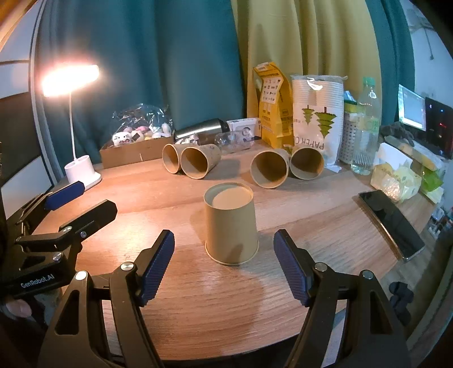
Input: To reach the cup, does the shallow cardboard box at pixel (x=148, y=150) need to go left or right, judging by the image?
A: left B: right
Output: B
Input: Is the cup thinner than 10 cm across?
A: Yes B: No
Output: A
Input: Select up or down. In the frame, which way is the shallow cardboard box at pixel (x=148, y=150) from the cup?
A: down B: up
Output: B
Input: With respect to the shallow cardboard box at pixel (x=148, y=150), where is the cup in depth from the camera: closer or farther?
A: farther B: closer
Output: B
